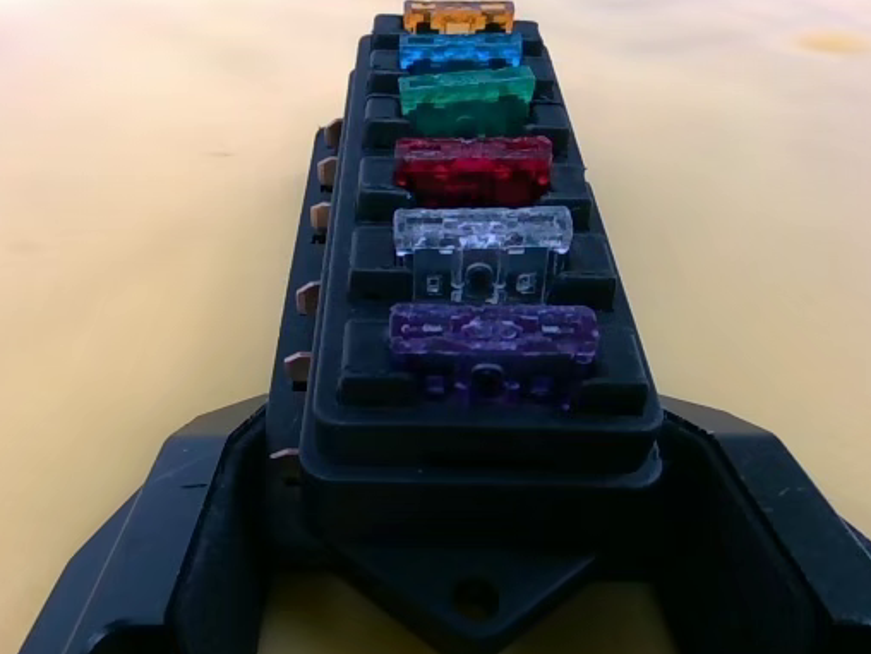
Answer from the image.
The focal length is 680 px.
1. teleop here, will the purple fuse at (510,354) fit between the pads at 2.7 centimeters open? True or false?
True
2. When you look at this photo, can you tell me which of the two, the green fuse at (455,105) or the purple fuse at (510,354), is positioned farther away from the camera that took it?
The green fuse is more distant.
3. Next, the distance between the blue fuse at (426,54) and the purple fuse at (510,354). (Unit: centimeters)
About 8 centimeters.
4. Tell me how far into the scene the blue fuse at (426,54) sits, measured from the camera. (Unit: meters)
Somewhere near 0.13 meters.
